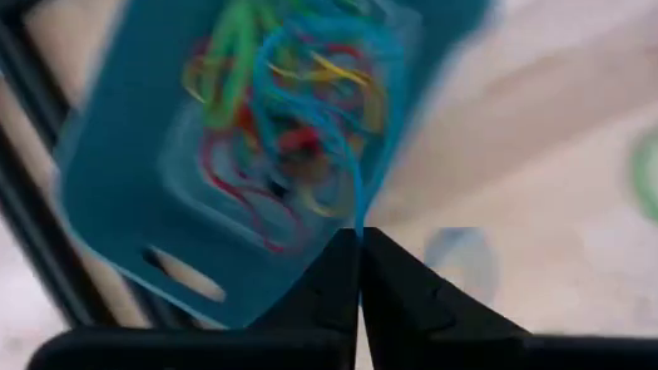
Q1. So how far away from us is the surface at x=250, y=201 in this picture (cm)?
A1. 25.9 cm

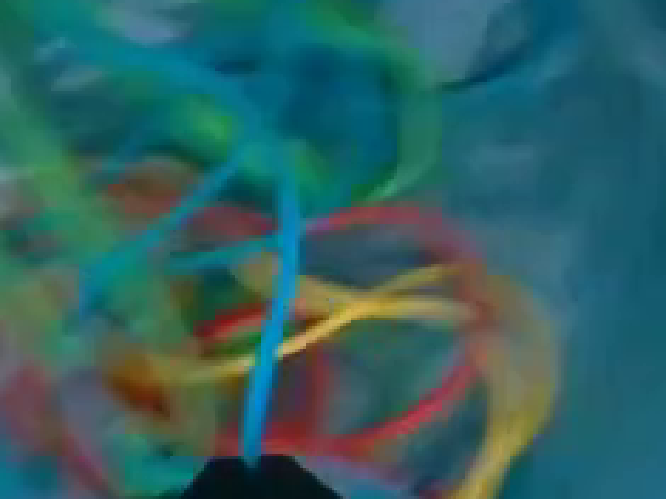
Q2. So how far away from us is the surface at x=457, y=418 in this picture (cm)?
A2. 16.1 cm

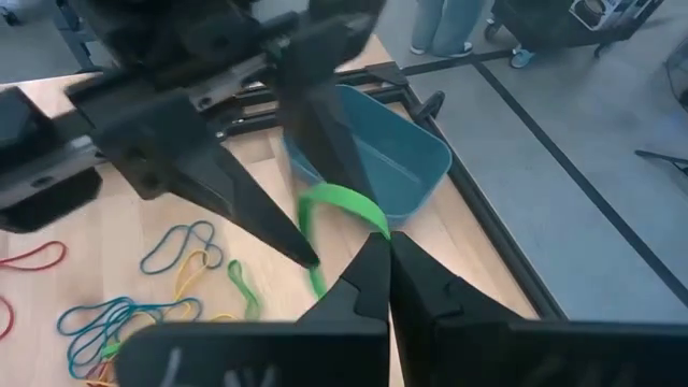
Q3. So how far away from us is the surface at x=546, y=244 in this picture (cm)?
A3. 144.4 cm

